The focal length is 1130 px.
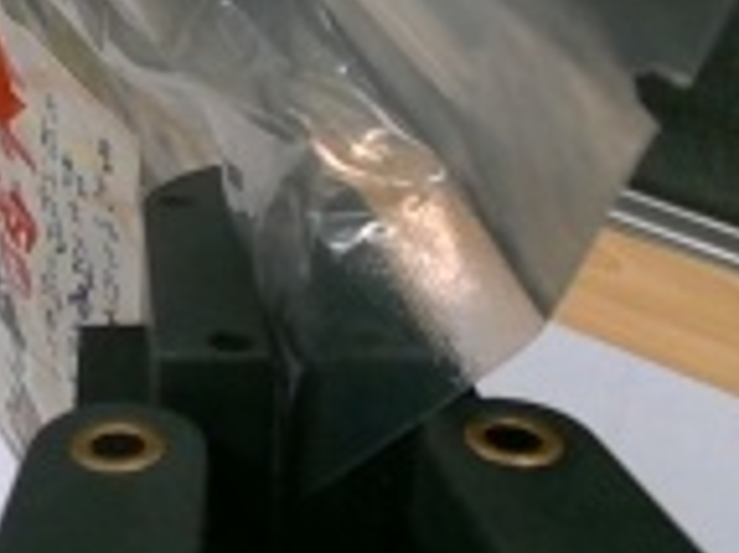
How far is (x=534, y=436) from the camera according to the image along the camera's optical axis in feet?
0.258

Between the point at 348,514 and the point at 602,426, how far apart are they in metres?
0.376

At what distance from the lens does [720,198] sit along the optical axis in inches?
57.37

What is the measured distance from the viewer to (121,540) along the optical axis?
0.204ft

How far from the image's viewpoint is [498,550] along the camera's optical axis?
67 mm

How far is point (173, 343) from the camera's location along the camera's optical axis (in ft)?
0.261

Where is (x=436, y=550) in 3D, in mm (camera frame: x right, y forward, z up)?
(4, 75, -17)

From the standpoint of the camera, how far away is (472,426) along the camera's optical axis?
79 millimetres

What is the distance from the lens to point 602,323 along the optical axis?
48.7 centimetres

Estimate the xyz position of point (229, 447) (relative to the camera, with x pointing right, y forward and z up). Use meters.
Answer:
(-0.010, 0.080, -0.012)

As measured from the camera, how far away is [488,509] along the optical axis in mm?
70

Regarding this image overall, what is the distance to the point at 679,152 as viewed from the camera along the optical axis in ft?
4.920

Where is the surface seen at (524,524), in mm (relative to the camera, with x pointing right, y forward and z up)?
(9, 69, -14)
